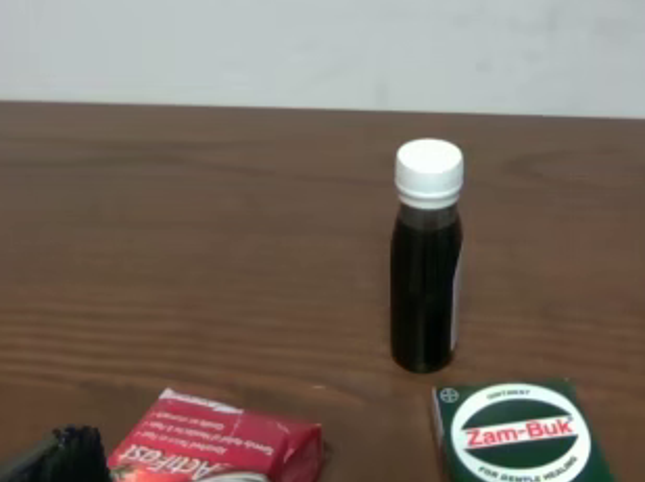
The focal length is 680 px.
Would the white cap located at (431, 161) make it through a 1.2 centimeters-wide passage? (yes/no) no
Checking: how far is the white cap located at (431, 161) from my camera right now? Looks like 29.1 centimeters.
